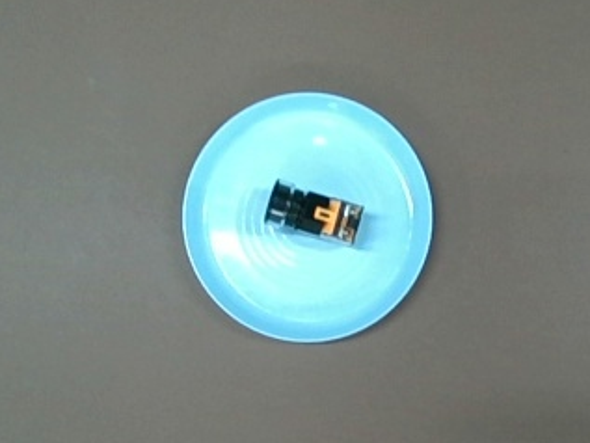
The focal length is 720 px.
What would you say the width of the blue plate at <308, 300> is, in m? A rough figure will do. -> 0.19
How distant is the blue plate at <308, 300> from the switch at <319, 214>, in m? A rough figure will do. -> 0.07
